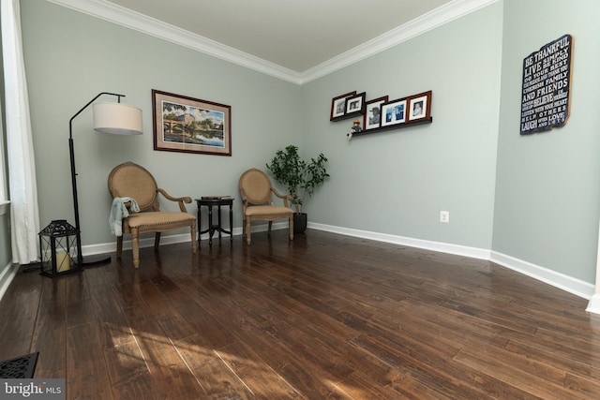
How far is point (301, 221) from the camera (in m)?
4.016
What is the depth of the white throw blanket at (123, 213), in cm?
235.5
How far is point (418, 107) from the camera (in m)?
3.023
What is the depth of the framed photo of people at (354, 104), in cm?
368.6
